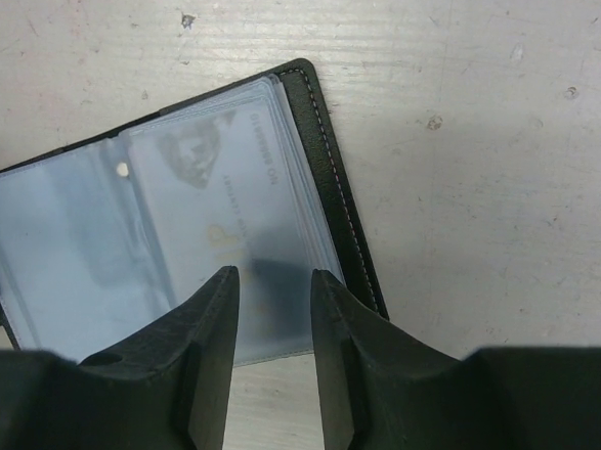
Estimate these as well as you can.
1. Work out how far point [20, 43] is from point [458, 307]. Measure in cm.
19.5cm
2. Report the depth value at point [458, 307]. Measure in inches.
6.6in
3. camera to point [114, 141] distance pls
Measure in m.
0.163m
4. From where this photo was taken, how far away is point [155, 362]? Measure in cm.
7.0cm
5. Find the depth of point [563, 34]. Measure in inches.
5.6in
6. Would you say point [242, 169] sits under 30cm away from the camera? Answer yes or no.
yes
